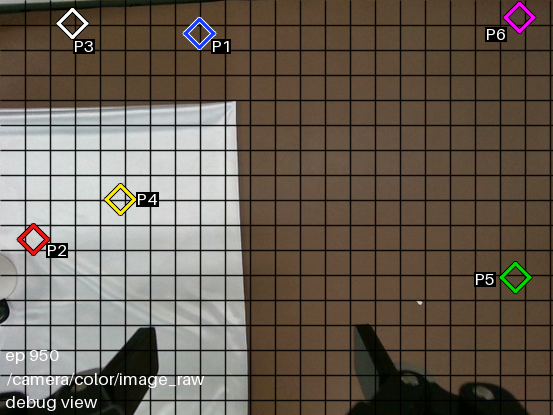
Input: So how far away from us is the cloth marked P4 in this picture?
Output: 570 mm
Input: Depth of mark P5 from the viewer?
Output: 563 mm
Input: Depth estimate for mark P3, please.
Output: 556 mm
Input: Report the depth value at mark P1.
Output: 553 mm
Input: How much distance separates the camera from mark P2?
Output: 577 mm
